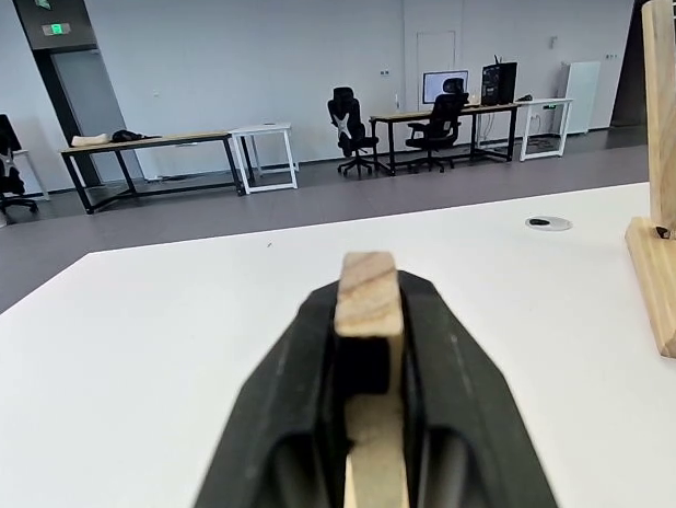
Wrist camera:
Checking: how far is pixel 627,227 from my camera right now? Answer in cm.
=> 37.2 centimeters
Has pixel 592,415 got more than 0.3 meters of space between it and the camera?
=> No
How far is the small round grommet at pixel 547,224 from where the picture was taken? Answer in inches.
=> 16.0 inches
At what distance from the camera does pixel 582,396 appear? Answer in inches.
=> 7.0 inches
